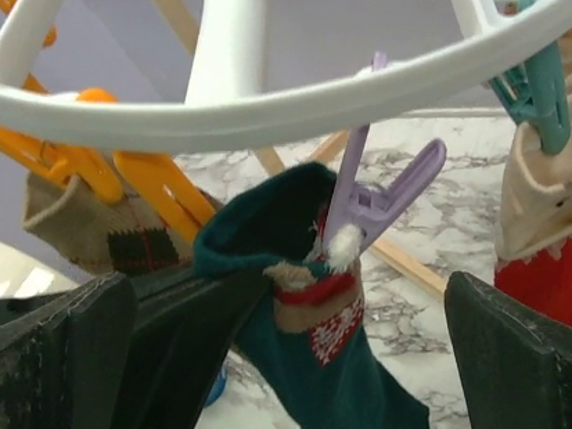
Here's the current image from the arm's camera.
In a coordinate system for this image where y increases upward, would the argyle sock located at <323, 312> get a lower y value than the purple clip located at <369, 208>?
yes
If fog creeps into the image from the top edge, which of the purple clip located at <369, 208> or the argyle sock located at <323, 312> is swallowed first?
the purple clip
